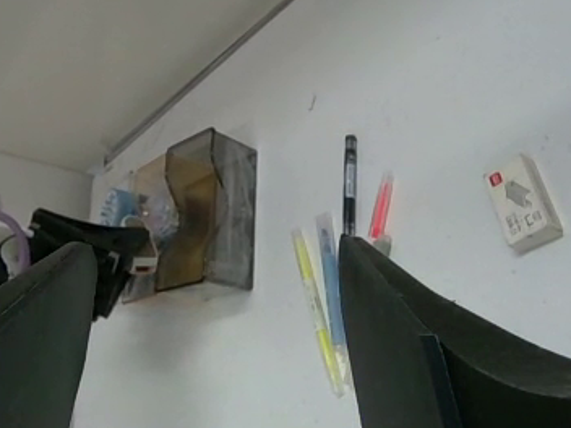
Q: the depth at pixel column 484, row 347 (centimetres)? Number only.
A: 8.6
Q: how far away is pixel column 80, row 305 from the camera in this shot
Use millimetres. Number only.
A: 134
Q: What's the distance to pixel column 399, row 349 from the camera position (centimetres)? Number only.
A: 9.7
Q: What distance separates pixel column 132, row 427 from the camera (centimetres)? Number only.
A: 75.1
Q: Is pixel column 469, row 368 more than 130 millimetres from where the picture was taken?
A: no
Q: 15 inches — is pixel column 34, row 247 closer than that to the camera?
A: no
